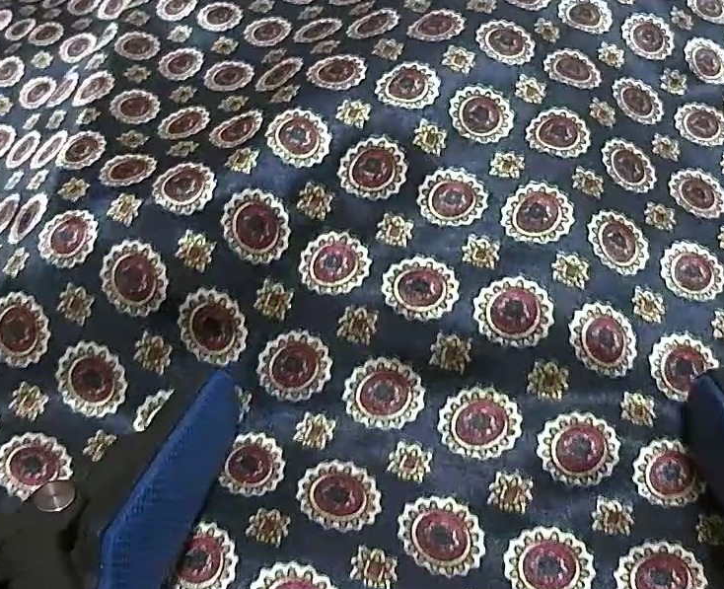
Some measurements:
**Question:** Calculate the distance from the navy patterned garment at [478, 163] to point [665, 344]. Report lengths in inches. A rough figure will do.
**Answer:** 2

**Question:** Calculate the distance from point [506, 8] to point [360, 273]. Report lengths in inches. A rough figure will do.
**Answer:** 4

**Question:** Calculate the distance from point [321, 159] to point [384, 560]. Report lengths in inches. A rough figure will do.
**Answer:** 3

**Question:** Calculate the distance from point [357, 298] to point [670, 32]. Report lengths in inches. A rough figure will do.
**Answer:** 5

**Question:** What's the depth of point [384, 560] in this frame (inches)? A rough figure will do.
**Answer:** 4

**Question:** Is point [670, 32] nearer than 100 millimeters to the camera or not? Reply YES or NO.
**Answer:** NO.

